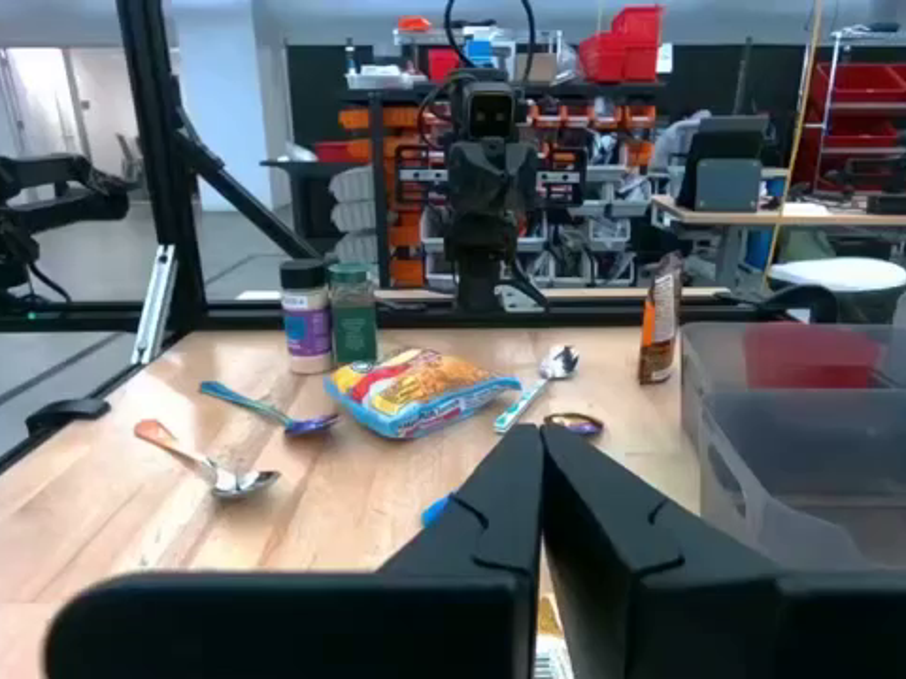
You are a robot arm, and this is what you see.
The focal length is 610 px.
* **the jar at pixel (304, 272) - width:** 0.046 meters
* **true length of the jar at pixel (304, 272):** 0.113 meters
* **camera range to the purple spoon:** 0.492 meters
* **Distance (the jar at pixel (304, 272), the packet at pixel (412, 393)):** 0.188 meters
* **the packet at pixel (412, 393) distance from viewpoint:** 0.494 meters
